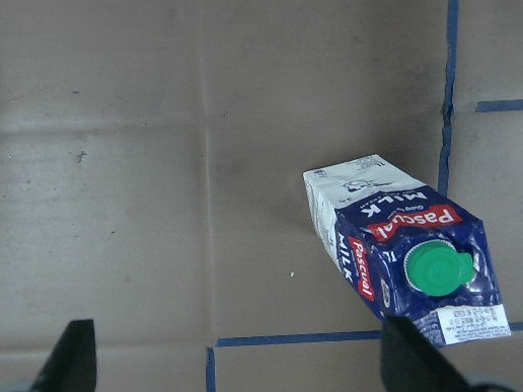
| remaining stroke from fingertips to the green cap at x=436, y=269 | 11.6 centimetres |
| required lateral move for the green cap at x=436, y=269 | right |
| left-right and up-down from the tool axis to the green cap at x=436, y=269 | right: 12.6 centimetres and down: 2.1 centimetres |
